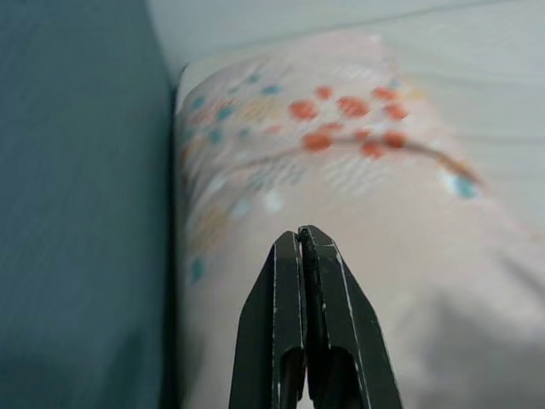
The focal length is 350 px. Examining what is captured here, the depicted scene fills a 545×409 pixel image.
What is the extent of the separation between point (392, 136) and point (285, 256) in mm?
327

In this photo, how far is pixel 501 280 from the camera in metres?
0.26

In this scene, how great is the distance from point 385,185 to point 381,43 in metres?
0.36

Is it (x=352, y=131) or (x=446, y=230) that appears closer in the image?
(x=446, y=230)

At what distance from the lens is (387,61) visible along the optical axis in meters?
0.52

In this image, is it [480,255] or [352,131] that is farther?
[352,131]

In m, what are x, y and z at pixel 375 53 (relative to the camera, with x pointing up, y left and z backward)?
(0.231, -0.165, -0.532)

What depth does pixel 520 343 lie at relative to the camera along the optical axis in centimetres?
22.3

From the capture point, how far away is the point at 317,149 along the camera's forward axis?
1.180 feet

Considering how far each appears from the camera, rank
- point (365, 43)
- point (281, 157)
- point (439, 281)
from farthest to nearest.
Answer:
1. point (365, 43)
2. point (281, 157)
3. point (439, 281)

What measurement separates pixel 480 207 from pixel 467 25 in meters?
0.70

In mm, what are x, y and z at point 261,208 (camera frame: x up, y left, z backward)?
(-7, 8, -321)

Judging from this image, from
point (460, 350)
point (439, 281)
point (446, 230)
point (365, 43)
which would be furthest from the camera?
point (365, 43)

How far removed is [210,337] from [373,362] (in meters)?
0.22

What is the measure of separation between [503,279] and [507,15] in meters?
0.85

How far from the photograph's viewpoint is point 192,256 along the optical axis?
1.045 ft

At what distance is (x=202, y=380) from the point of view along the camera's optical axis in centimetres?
24.2

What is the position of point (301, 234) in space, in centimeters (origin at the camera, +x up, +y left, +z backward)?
(-1.0, -0.9, -10.0)

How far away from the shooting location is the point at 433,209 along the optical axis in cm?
30.3

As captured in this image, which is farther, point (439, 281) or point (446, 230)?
point (446, 230)

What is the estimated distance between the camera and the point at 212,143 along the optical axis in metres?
0.40

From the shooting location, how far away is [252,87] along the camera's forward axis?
464 mm

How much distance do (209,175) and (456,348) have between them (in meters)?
0.27
